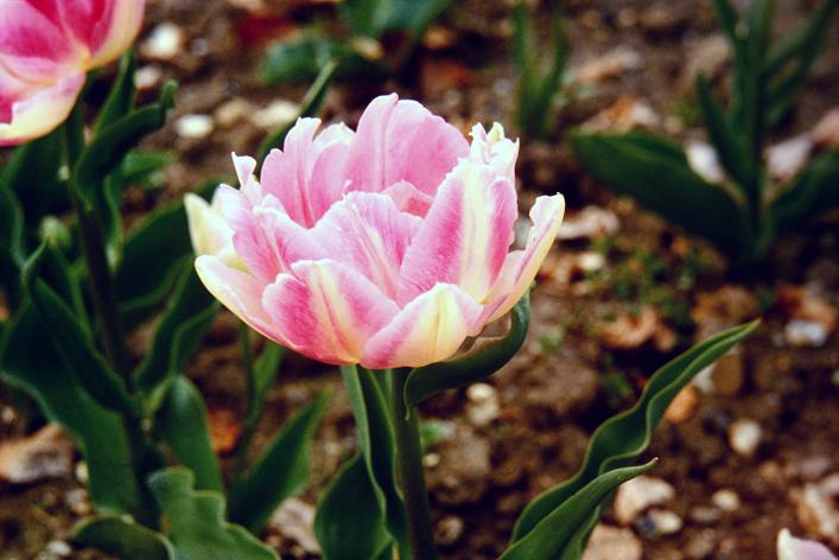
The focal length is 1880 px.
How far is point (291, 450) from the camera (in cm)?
62.0
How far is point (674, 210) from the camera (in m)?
0.768
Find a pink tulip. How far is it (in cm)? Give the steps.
Position in the image: (373, 237)
Edges: (198, 259), (561, 216)
Apparent size = √((561 − 198)² + (259 − 216)²) = 366 px
Physical size ≈ 8.7 cm
Depth = focal length × physical size / apparent size = 1880 × 8.7 / 366 = 44.7 cm
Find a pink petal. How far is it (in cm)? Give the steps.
Position in the image: (462, 234)
Edges: (402, 303), (499, 176)
Apparent size = √((499 − 402)² + (303 − 176)²) = 160 px
Physical size ≈ 3.7 cm
Depth = focal length × physical size / apparent size = 1880 × 3.7 / 160 = 43.5 cm
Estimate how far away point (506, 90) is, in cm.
91.5
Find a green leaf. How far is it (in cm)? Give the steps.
Position in the image: (631, 426)
Edges: (513, 540), (757, 322)
Apparent size = √((757 − 513)² + (540 − 322)²) = 327 px
Physical size ≈ 9.1 cm
Depth = focal length × physical size / apparent size = 1880 × 9.1 / 327 = 52.3 cm
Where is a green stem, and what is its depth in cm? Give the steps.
Position in the image: (97, 262)
Edges: (74, 110), (128, 390)
Apparent size = √((128 − 74)² + (390 − 110)²) = 285 px
Physical size ≈ 9.1 cm
Depth = focal length × physical size / apparent size = 1880 × 9.1 / 285 = 60.0 cm
